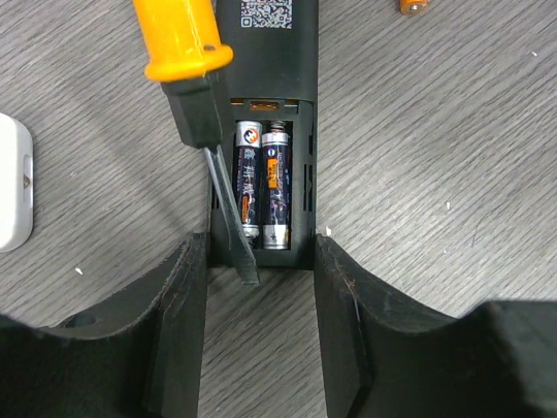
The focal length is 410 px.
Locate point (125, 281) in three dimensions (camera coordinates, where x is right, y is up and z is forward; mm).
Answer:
(-57, -27, 150)

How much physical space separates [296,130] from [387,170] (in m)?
0.042

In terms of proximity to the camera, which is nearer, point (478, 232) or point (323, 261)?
point (323, 261)

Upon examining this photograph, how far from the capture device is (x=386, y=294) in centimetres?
8.6

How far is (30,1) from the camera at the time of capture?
0.156m

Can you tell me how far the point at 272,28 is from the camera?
146mm

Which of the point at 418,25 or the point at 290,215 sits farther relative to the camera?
the point at 418,25

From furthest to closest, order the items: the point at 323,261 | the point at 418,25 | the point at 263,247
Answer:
the point at 418,25, the point at 263,247, the point at 323,261

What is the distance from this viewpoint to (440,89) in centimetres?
16.6

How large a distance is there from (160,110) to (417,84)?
0.343 feet

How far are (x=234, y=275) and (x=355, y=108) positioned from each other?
92 millimetres

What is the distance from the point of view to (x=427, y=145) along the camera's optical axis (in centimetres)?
16.4

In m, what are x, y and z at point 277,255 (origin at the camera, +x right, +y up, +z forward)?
(0.000, -0.014, 0.120)

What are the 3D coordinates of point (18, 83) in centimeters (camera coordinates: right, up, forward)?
(-10.1, 4.9, 15.3)

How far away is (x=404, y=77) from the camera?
166 millimetres

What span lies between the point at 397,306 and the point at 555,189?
0.423ft

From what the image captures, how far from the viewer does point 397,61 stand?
0.545ft

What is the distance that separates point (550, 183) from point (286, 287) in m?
0.135

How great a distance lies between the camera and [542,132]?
0.168 m

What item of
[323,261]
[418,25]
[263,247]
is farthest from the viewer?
[418,25]

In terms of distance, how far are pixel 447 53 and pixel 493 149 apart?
0.146 ft

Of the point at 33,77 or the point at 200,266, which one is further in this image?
the point at 33,77

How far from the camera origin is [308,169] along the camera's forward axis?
148mm
